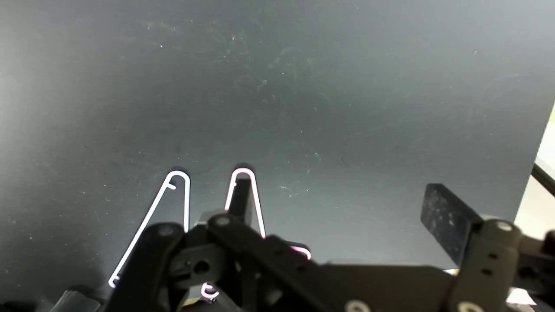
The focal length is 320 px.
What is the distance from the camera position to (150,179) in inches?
21.98

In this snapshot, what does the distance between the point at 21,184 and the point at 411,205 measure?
71.4 cm

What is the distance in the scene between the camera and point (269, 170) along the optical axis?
556 mm

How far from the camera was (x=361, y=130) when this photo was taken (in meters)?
0.516

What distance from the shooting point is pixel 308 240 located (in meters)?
0.654

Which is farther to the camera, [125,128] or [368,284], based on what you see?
[125,128]

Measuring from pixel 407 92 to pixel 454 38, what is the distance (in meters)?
0.092

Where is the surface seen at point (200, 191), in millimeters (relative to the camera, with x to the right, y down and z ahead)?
(-141, 61, 575)

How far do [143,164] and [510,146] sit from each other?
623mm

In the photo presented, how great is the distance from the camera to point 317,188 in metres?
0.580

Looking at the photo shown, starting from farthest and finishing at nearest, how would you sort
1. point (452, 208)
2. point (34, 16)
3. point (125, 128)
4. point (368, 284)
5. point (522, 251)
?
point (125, 128)
point (34, 16)
point (452, 208)
point (522, 251)
point (368, 284)

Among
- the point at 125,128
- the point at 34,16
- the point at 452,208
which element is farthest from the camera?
the point at 125,128

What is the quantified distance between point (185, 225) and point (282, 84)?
341 millimetres

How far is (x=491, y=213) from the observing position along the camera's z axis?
0.626 meters

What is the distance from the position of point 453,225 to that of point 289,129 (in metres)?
0.391

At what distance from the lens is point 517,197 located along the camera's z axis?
60.6 cm

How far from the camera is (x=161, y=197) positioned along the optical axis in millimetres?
583

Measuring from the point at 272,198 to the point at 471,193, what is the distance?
37.0 centimetres

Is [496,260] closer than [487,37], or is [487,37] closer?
[496,260]

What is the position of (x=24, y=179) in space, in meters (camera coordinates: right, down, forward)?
(-0.445, 0.038, 0.559)

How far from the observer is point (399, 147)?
537mm

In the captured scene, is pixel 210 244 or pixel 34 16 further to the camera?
pixel 34 16

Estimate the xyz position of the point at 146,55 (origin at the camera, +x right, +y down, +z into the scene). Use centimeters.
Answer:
(-18.6, -14.4, 44.7)
